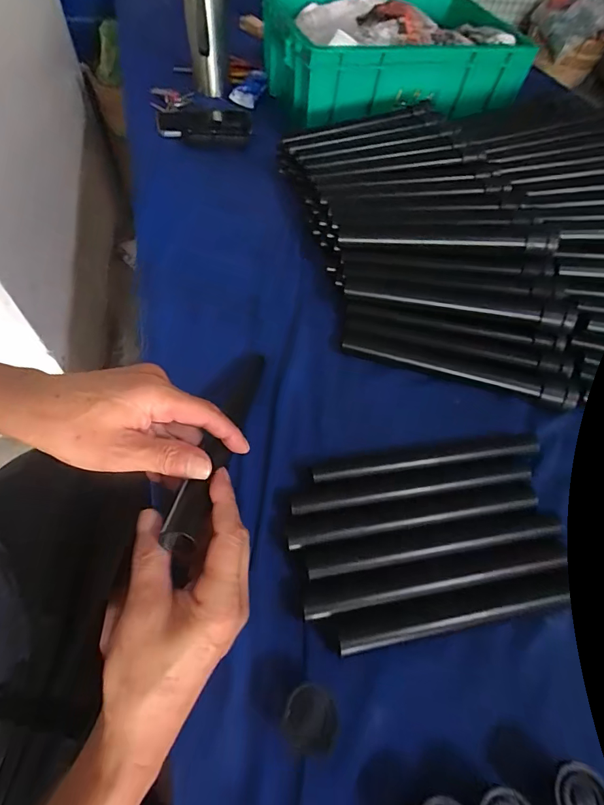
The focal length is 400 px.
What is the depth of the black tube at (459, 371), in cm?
43.5
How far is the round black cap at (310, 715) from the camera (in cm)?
25.7
